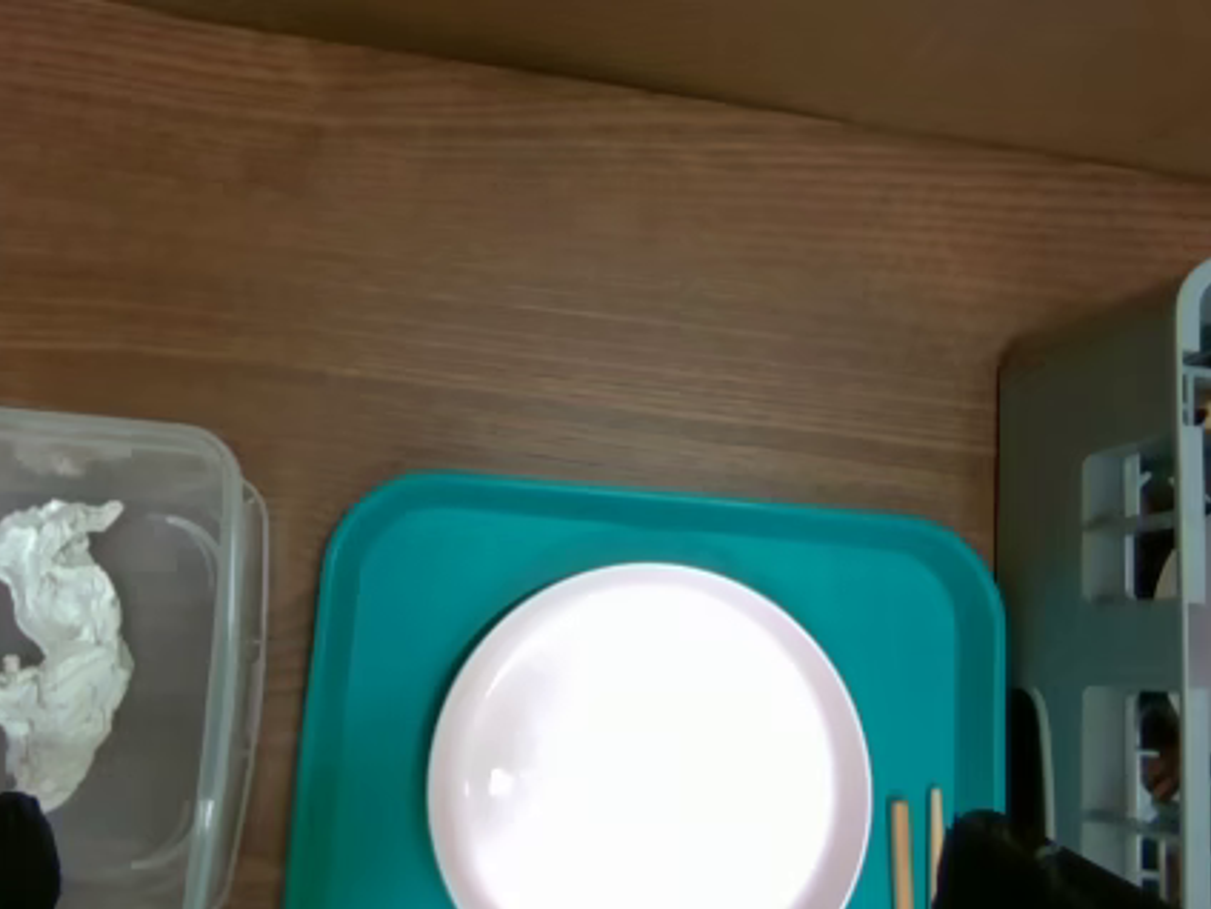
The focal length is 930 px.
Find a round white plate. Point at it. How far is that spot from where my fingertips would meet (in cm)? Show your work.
Where the fingertips would meet: at (489, 845), depth ≈ 9.5 cm
Round white plate: at (646, 770), depth ≈ 40.1 cm
Ahead = object depth - fingertip depth = 40.1 - 9.5 = 30.6 cm
Right of the fingertips ≈ 6.5 cm
Down from the fingertips ≈ 7.6 cm
Total distance = sqrt(ahead^2 + right^2 + down^2) = sqrt(30.6^2 + 6.5^2 + 7.6^2) = 32.2 cm
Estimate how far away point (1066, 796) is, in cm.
37.4
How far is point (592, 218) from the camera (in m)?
0.45
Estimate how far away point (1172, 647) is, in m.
0.33
